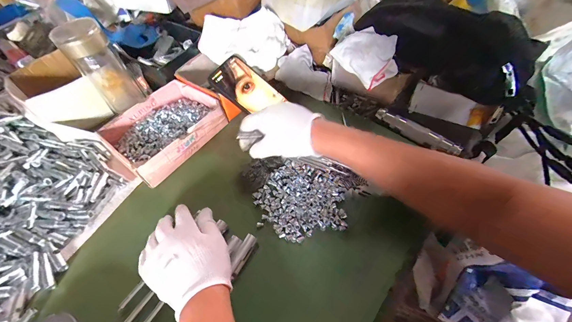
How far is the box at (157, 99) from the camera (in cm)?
46.4
